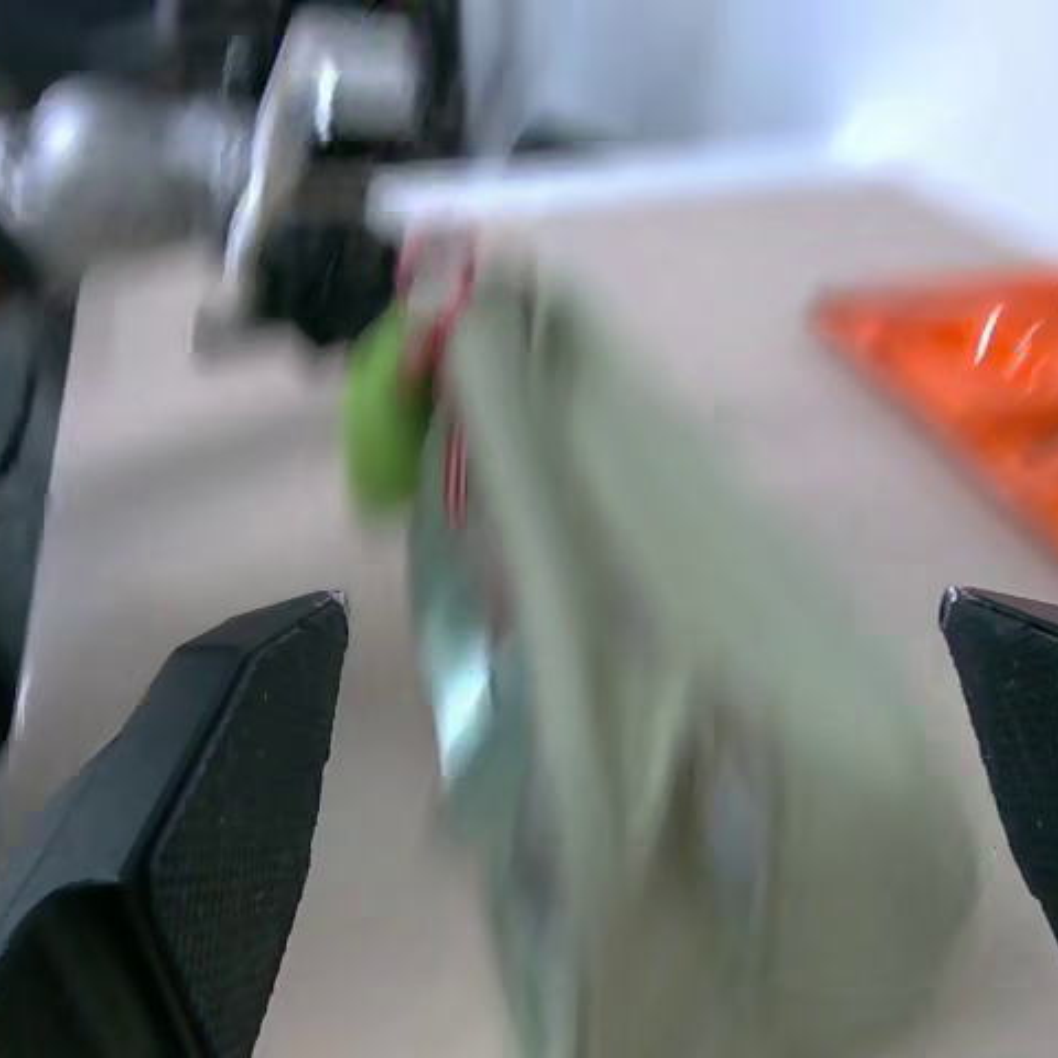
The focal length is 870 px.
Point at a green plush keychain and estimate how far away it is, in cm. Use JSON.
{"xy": [384, 424], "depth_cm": 24.8}
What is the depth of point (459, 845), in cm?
29.1
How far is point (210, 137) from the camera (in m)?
0.342
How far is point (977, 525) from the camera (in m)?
0.419
